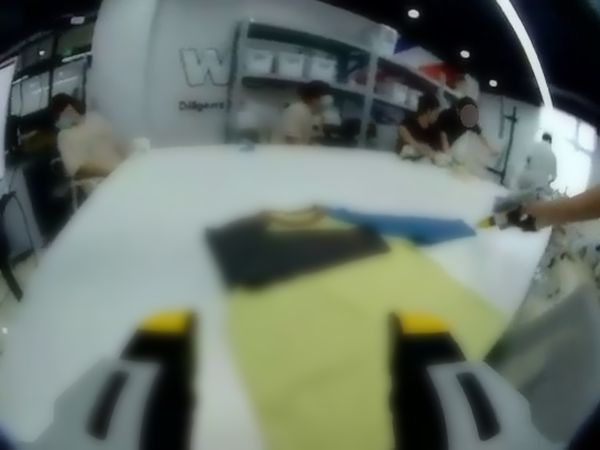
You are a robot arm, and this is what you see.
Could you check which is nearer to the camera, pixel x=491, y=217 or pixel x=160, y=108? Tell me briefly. The closer one is pixel x=491, y=217.
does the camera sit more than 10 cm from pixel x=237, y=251 Yes
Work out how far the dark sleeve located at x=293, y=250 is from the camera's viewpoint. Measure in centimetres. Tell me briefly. The camera is 37 cm from the dark sleeve located at x=293, y=250.
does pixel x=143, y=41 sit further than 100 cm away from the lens Yes
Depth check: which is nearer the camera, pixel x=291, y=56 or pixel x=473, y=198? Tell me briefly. It's pixel x=473, y=198.
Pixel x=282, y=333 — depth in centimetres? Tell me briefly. Looks like 24 cm.
